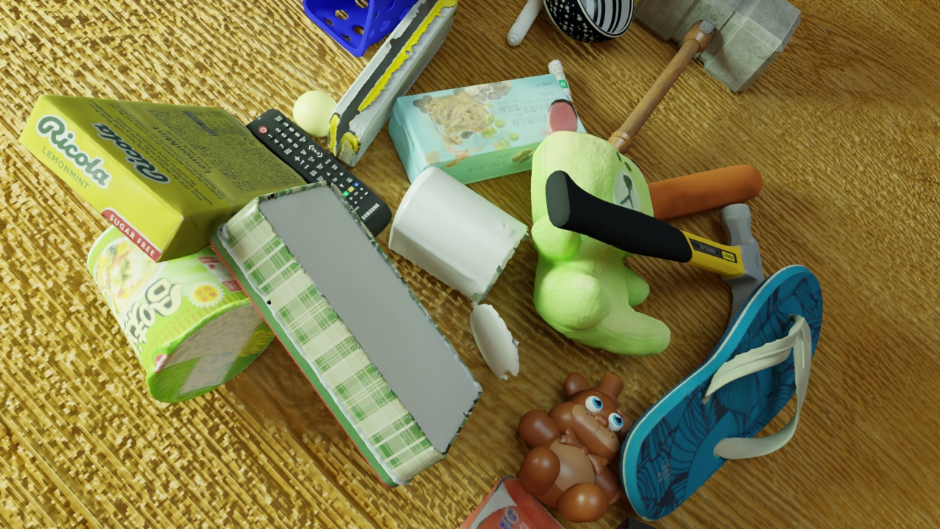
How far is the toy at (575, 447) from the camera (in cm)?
51.7
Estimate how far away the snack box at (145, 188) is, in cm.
48.4
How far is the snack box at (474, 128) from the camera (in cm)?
63.0
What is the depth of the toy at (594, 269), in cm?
57.6
